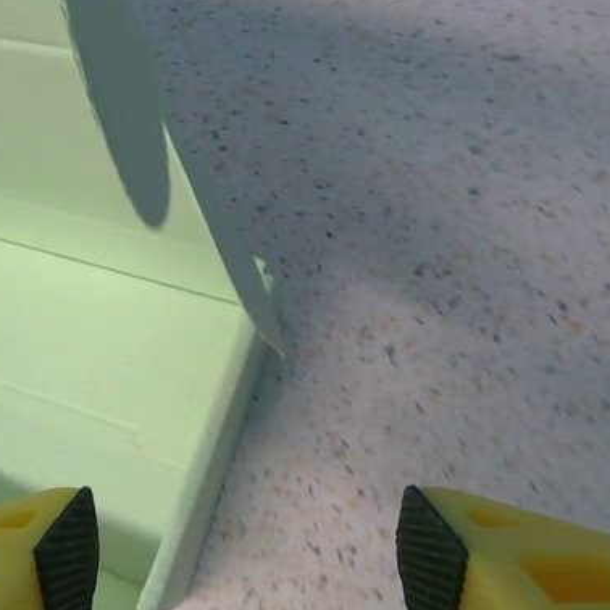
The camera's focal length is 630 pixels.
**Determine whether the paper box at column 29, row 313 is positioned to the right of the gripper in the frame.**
No.

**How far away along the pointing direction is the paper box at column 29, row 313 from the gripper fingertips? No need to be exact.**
14 cm.

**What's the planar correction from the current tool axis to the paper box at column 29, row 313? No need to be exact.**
Left 8 cm, down 5 cm.

